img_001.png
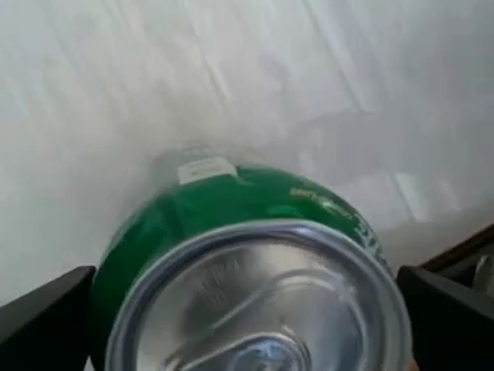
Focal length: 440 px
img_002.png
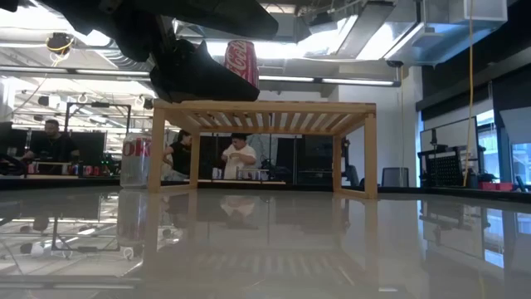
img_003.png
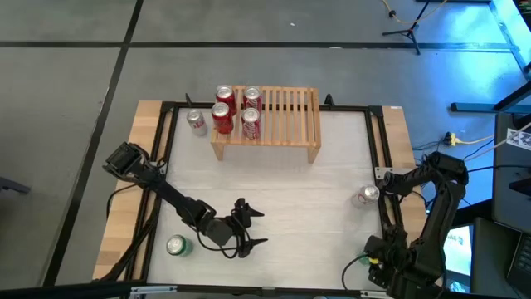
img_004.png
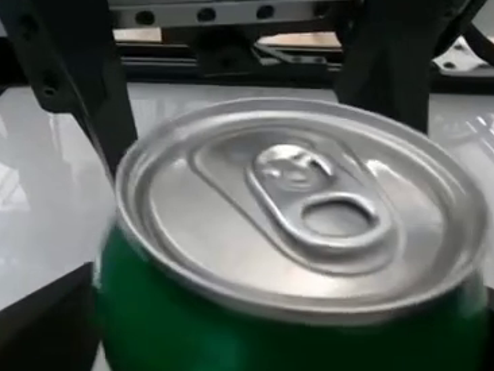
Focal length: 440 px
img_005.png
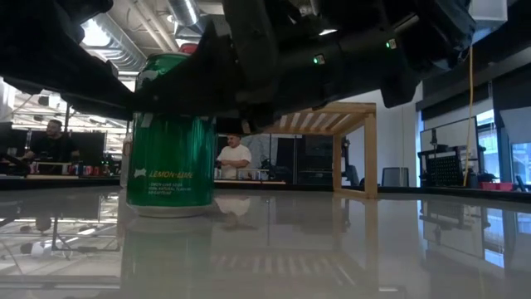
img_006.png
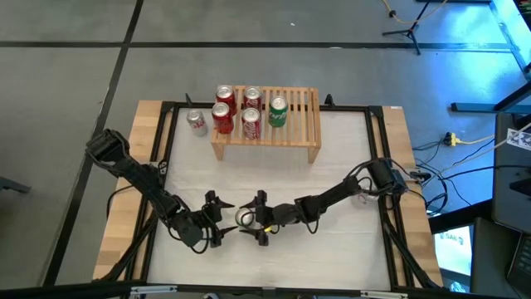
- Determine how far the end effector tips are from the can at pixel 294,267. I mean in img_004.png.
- 36 millimeters.
